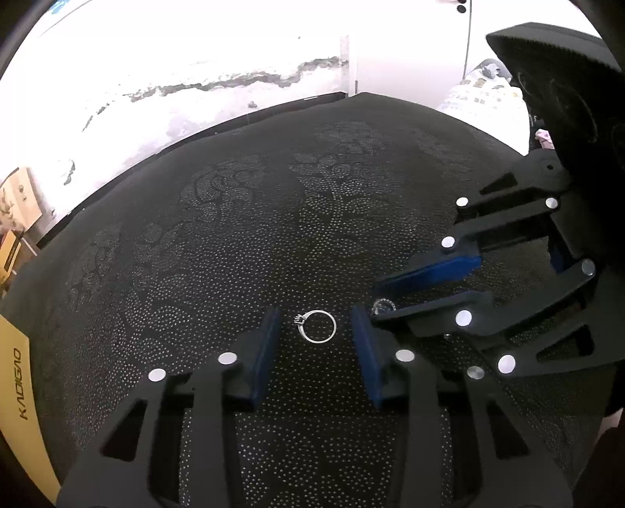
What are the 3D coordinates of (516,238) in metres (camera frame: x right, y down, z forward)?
(0.088, -0.006, 0.075)

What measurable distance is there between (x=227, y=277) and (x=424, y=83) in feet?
4.96

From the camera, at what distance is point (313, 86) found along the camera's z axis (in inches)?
55.42

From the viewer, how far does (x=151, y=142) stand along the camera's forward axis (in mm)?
1026

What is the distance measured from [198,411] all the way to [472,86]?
3.313 feet

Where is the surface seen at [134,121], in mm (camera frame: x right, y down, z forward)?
(-968, -717, 874)

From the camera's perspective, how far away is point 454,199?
181 millimetres

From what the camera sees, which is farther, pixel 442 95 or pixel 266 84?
pixel 266 84

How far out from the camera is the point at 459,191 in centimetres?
18.8

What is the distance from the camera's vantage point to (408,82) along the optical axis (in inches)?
43.39

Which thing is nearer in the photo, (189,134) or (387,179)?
(387,179)

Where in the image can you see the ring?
[319, 326]

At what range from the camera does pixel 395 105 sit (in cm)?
36.0

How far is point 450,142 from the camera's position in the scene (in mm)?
258

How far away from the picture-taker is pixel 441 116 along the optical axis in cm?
33.4

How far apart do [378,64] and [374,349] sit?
1.73 metres

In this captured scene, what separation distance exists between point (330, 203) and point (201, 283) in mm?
109
